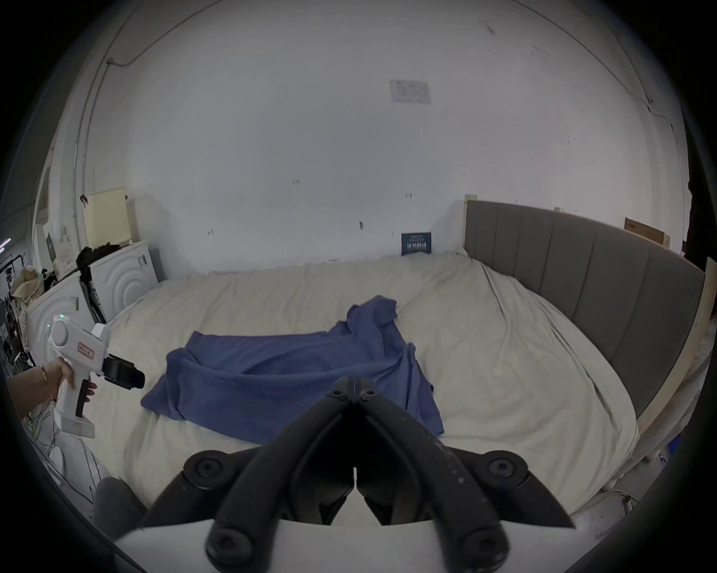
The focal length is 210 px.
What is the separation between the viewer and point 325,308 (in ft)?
2.08

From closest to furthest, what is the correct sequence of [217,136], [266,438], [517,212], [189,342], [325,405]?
[325,405] < [266,438] < [189,342] < [517,212] < [217,136]

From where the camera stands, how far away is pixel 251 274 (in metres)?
1.04

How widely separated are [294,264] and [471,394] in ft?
3.70

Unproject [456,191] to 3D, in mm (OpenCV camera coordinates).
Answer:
(554, -545, 1047)

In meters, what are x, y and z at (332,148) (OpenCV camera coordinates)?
(-0.139, -0.737, 0.967)

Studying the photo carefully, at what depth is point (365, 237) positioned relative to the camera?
3.810ft

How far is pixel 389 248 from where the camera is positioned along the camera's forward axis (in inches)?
46.71

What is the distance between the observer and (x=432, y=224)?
1.13 metres

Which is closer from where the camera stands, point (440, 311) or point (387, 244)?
point (440, 311)

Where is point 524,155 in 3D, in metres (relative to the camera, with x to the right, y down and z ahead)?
(1.068, -0.855, 0.911)

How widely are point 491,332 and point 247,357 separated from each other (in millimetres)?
584

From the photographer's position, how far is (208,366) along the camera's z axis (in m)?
0.40

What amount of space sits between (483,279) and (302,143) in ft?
3.60

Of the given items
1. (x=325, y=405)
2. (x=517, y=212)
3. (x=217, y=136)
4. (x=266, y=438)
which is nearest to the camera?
(x=325, y=405)

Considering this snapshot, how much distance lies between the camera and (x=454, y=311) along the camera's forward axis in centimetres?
54.3

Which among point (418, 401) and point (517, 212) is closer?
point (418, 401)

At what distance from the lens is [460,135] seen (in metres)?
0.91

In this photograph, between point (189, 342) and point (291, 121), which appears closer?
point (189, 342)

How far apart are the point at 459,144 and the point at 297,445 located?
1.36 m

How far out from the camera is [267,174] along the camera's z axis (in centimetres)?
101.1

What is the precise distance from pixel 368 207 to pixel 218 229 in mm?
949

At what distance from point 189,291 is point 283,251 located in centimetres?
58.2
